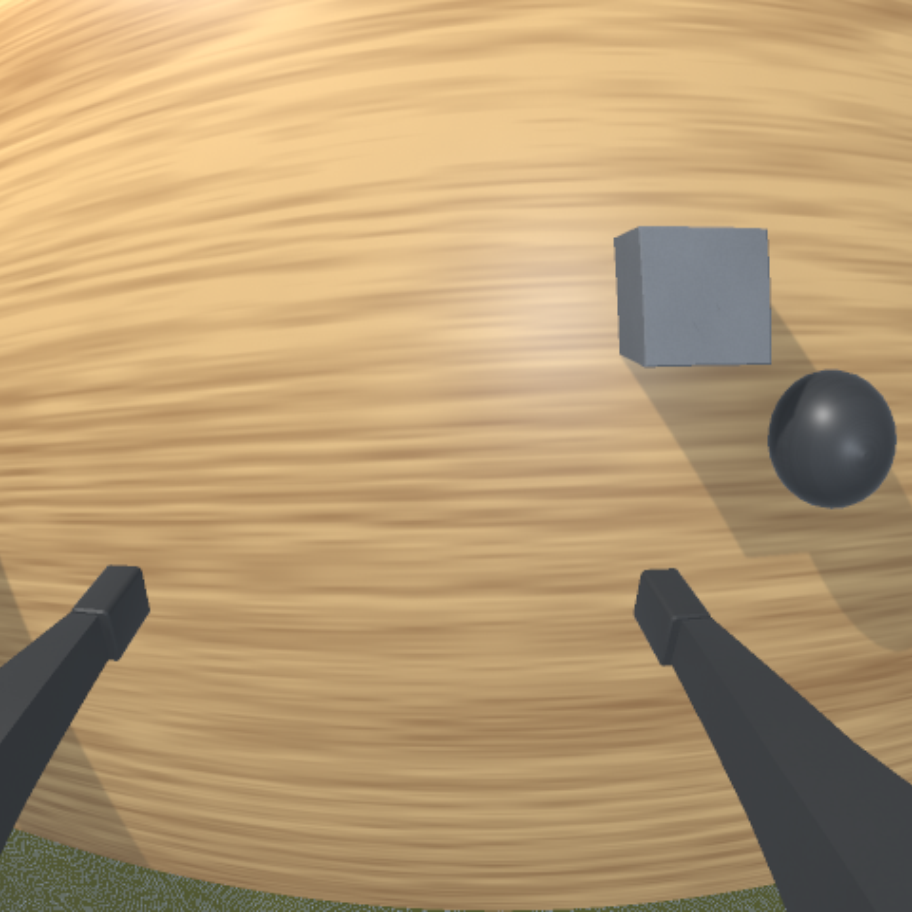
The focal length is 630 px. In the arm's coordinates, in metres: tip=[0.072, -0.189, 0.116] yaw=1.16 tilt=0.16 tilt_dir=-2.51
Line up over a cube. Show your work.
Cube: at (694, 295)
Where the gripper would land: (429, 486)
Gap right in the image ≈ 0.071 m
Gap up in the image ≈ 0.064 m
Image right, in the arm's axes = (cos(yaw), sin(yaw)) = (cos(1.16), sin(1.16)) = (0.399, 0.917)
Image up, in the arm's axes = (-sin(yaw), cos(yaw)) = (-0.917, 0.399)
Move = gap right · image right + gap up · image up = 0.071 · (0.399, 0.917) + 0.064 · (-0.917, 0.399) = (-0.030, 0.091) m
Goal = tip + move = (0.072, -0.189) + (-0.030, 0.091) = (0.042, -0.098) m
Distance to move = √((-0.030)² + 0.091²) = 0.096 m
Already lined up (within 0.02 m)? 0.096 ≥ 0.02, so no
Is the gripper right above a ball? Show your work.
Ball: at (831, 439)
Where the gripper would land: (429, 486)
Gap right in the image ≈ 0.115 m
Gap up in the image ≈ 0.028 m
Image right, in the arm's axes = (cos(yaw), sin(yaw)) = (cos(1.16), sin(1.16)) = (0.399, 0.917)
Image up, in the arm's axes = (-sin(yaw), cos(yaw)) = (-0.917, 0.399)
Move = gap right · image right + gap up · image up = 0.115 · (0.399, 0.917) + 0.028 · (-0.917, 0.399) = (0.020, 0.117) m
Goal = tip + move = (0.072, -0.189) + (0.020, 0.117) = (0.092, -0.072) m
Distance to move = √(0.020² + 0.117²) = 0.119 m
Lined up (within 0.02 m)? 0.119 ≥ 0.02, so no
